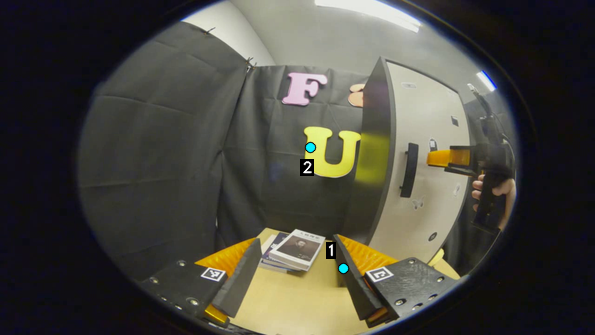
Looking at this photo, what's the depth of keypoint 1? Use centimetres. Approximately 9.4 cm
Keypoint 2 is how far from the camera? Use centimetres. Approximately 91.3 cm
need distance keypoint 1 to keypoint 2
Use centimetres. Approximately 85.9 cm
